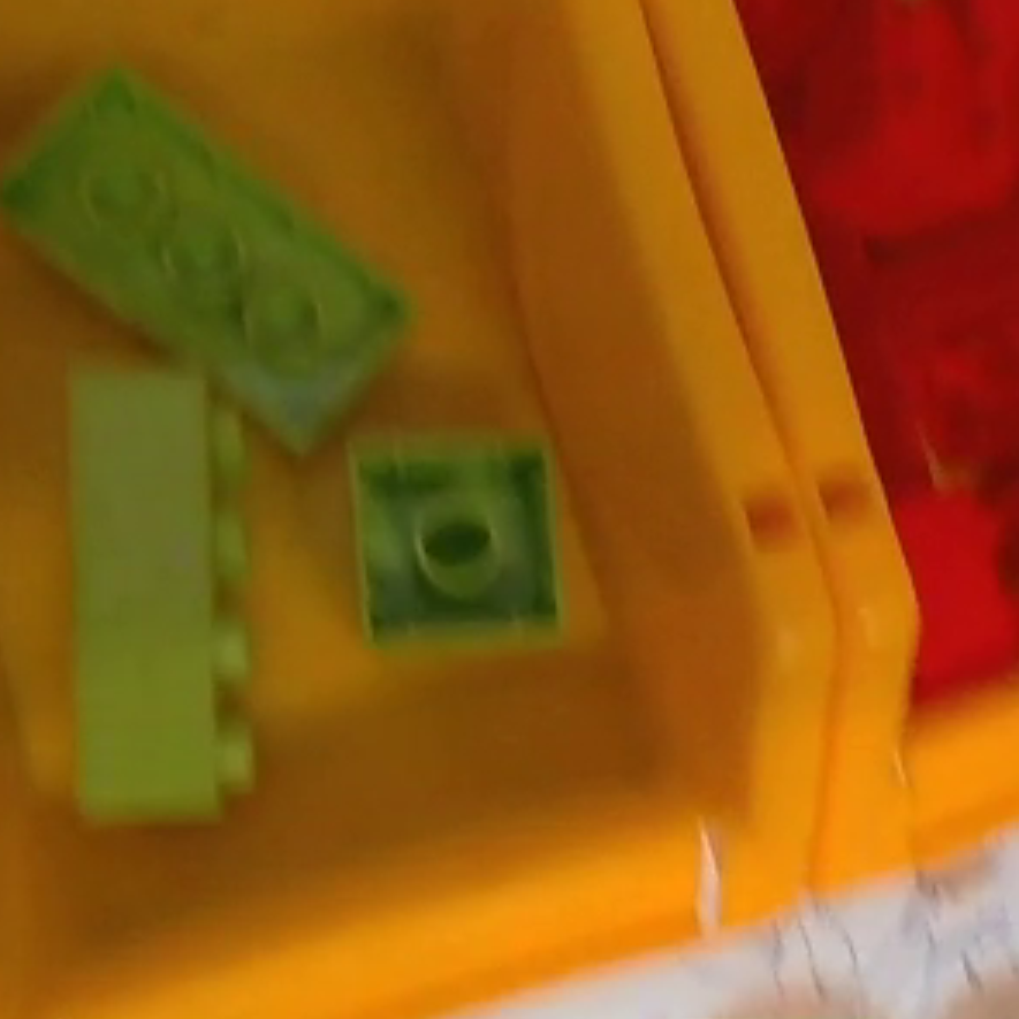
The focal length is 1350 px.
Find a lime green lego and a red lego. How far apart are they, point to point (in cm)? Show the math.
Lime green lego: at (146, 215), depth ≈ 21.7 cm
Red lego: at (951, 537), depth ≈ 21.7 cm
Difference across the image ≈ 14.0 cm
Depth difference = 21.7 − 21.7 = 0.0 cm
Straight-line distance = √(difference across the image² + depth difference²) = √(14.0² + 0.0²) = 14.0 cm
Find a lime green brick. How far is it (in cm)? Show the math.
Location: (164, 658)
Edge pixels: (157, 369), (166, 815)
Apparent size = √((166 − 157)² + (815 − 369)²) = 446 px
True size ≈ 6.5 cm
Depth = focal length × true size ÷ apparent size = 1350 × 6.5 ÷ 446 = 19.7 cm
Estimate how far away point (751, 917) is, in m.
0.21
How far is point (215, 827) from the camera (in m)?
0.22
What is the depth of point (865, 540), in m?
0.17
